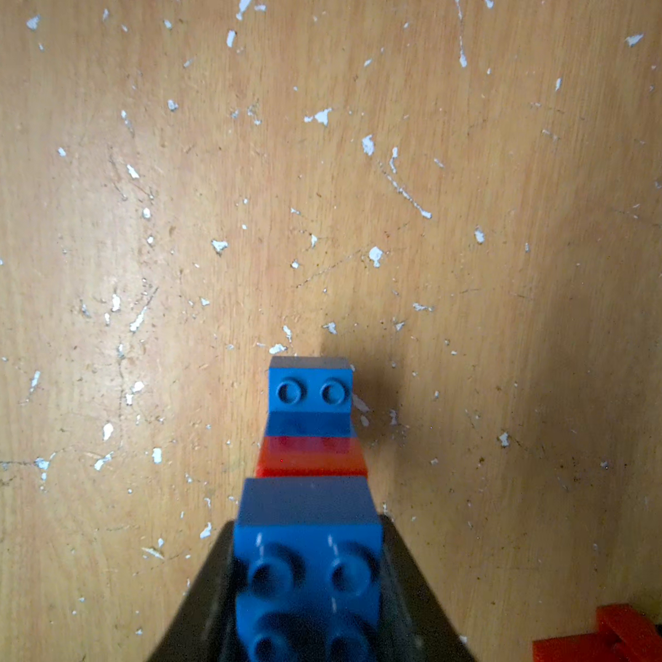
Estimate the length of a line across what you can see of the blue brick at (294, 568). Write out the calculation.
Actual span ≈ 2.7 cm
Endpoints: (242, 569), (377, 567)
Span in pixels = sqrt((377 - 242)^2 + (569 - 567)^2) = 135 px
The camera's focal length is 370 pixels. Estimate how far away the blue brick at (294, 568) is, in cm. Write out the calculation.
Depth = focal length * actual span / span in pixels = 370 * 2.7 / 135 = 7.4 cm
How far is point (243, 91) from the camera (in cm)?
17.5
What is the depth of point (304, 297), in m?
0.190
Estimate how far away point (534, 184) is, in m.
0.180
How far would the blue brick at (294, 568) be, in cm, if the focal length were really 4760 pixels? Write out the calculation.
Depth = focal length * actual span / span in pixels = 4760 * 2.7 / 135 = 95.2 cm
